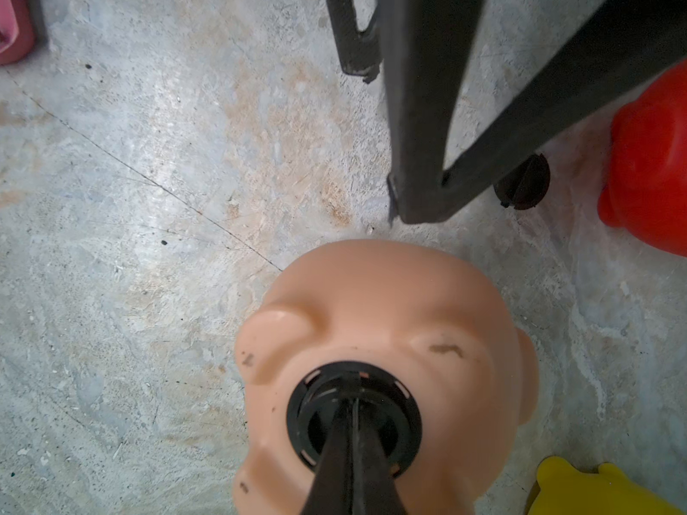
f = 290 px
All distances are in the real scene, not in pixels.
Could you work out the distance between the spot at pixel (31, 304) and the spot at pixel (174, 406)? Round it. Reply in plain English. About 0.10m, straight-line.
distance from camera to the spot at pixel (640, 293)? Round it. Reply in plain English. About 0.21m.
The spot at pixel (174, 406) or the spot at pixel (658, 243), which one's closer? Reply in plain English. Pretty sure it's the spot at pixel (658, 243).
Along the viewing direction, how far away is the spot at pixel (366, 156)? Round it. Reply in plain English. Roughly 0.17m from the viewpoint.
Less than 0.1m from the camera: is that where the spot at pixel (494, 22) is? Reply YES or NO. NO
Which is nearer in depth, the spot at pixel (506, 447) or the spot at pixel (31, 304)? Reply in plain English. The spot at pixel (506, 447) is nearer the lens.
